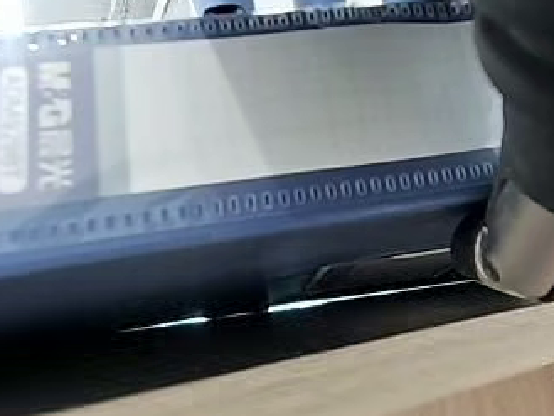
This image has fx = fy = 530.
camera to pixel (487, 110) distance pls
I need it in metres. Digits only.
0.101

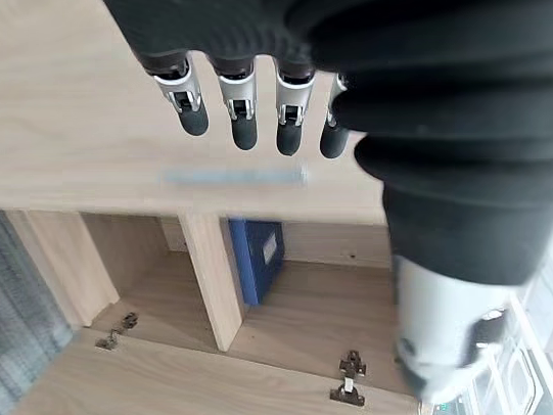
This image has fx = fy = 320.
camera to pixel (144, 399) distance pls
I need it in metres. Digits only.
0.564

